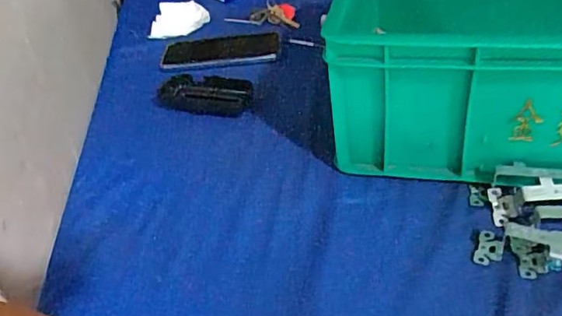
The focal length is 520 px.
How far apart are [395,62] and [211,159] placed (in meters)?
0.227

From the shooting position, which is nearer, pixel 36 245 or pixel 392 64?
pixel 392 64

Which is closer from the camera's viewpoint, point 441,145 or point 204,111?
point 441,145

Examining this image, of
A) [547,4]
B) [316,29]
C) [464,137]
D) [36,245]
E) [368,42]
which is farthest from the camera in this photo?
[36,245]

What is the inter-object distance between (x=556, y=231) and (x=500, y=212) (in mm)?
57

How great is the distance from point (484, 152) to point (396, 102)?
0.089 m

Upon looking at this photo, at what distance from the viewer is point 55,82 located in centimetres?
102.1

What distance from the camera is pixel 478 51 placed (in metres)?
0.379

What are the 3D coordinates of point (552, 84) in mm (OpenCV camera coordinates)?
(202, -55, 380)

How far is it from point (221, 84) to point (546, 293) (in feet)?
1.295

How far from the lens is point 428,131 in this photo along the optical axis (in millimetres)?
445

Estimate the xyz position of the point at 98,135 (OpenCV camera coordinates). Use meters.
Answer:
(-0.202, -0.026, 0.571)

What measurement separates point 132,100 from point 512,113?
42.5 cm

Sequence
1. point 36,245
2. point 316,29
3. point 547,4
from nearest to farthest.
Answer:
point 547,4, point 316,29, point 36,245

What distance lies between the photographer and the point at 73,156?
41.56 inches

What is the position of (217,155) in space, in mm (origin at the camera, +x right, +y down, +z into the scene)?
(-67, -3, 544)

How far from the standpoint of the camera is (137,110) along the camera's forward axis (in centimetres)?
61.1

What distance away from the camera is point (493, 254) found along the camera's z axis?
0.398 m

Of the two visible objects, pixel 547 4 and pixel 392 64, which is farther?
pixel 547 4

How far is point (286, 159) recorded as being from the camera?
51.9cm

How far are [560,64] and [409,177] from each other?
0.160 meters

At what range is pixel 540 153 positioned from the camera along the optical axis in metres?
0.430

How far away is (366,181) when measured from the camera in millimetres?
476
